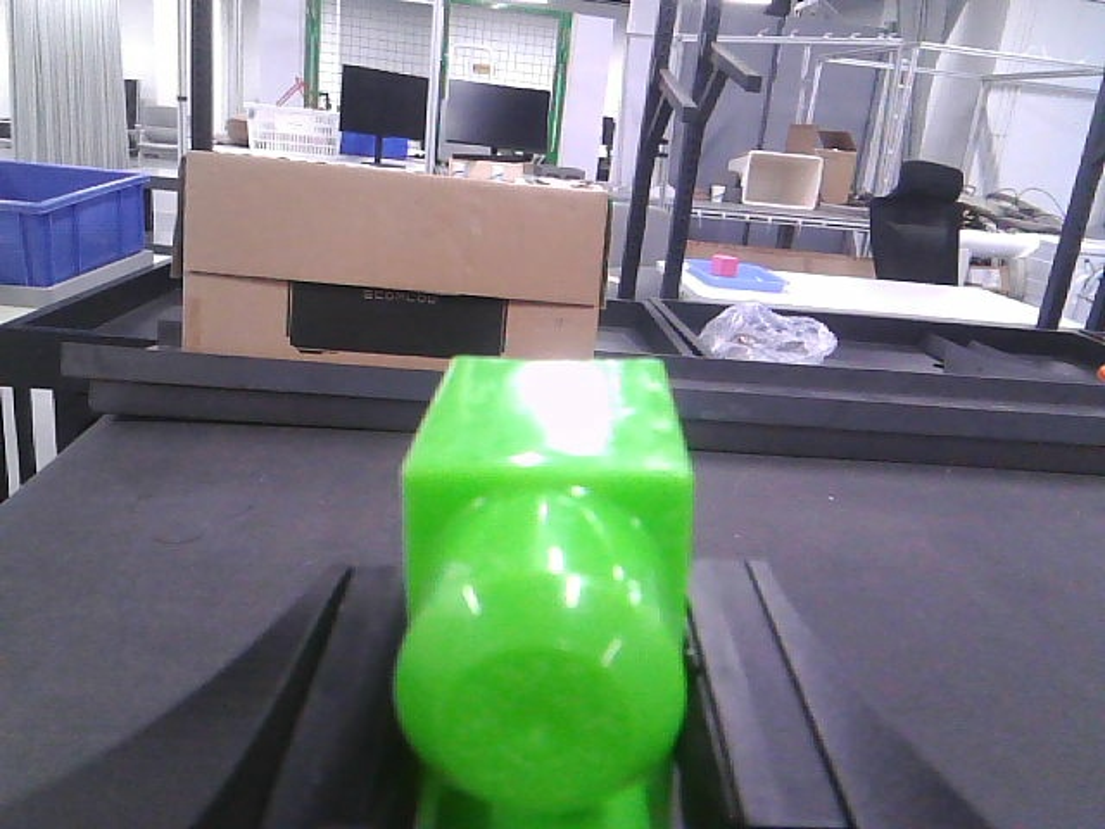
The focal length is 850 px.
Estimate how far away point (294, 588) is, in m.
0.65
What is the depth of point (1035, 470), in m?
1.05
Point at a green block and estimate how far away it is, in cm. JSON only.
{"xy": [544, 518], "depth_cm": 9.0}
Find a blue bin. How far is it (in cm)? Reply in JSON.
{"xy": [66, 216], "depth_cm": 146.3}
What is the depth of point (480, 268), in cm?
94.5
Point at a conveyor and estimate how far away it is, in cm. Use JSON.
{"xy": [933, 570], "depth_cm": 78.2}
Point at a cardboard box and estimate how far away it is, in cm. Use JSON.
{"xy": [394, 259], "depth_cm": 93.4}
